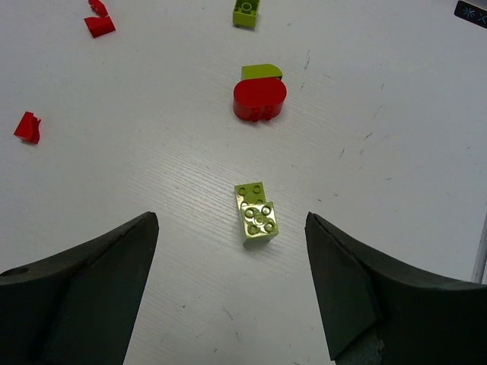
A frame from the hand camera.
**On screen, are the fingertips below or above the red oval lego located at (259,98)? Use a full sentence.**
The fingertips appear below the red oval lego located at (259,98) in the 2D image.

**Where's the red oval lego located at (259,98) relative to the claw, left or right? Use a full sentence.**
With the gripper as reference, the red oval lego located at (259,98) sits to the right.

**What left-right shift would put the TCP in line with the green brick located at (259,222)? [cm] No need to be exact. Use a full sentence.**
Measured sideways from the fingers, the position of the green brick located at (259,222) is 2cm to the right.

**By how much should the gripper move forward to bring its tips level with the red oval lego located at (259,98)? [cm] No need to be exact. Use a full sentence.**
Only counting the approach direction, the red oval lego located at (259,98) is forward of the fingertip plane by 22cm.

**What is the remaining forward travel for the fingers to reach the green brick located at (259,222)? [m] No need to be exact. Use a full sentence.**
Along where the gripper points, the separation between its tips and the green brick located at (259,222) is 0.07m.

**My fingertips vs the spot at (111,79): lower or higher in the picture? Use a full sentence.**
The fingertips are lower in the picture.

